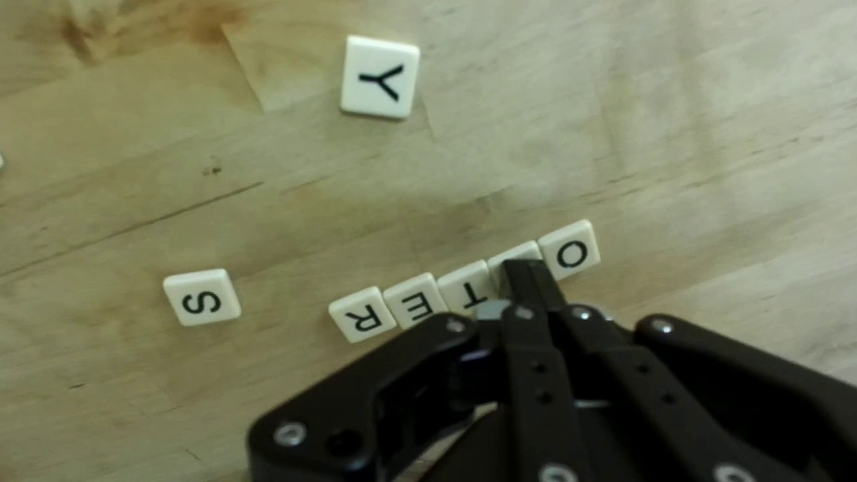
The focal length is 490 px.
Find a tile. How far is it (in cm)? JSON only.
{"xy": [382, 62], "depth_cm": 12.9}
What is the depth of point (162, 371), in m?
0.176
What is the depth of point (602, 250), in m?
0.178
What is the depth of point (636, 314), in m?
0.200
